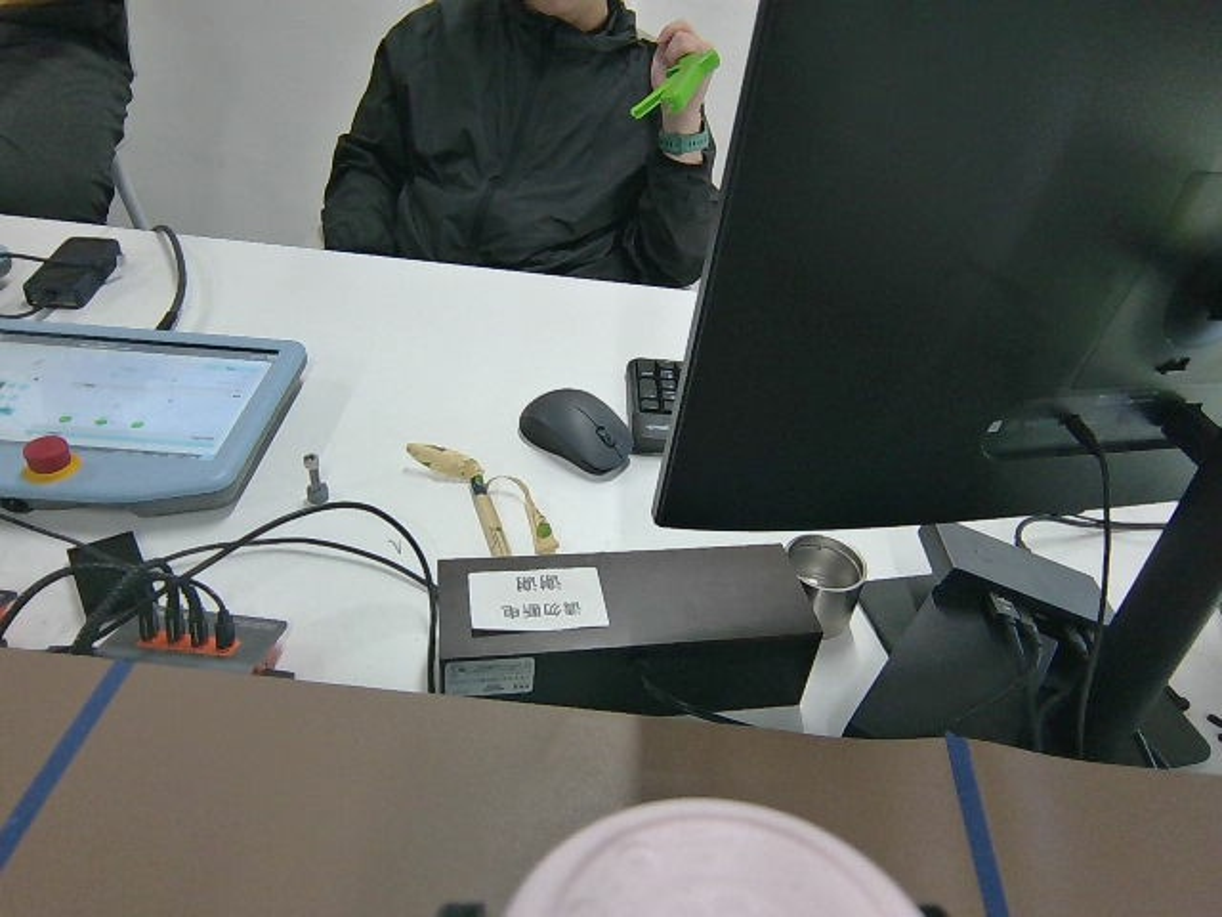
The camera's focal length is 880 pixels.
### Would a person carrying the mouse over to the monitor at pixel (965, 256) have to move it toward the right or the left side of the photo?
Right

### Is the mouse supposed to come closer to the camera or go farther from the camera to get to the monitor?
Closer

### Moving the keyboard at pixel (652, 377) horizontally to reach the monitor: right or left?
Right

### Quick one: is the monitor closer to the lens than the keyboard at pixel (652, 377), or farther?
Closer

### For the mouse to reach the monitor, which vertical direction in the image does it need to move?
Up

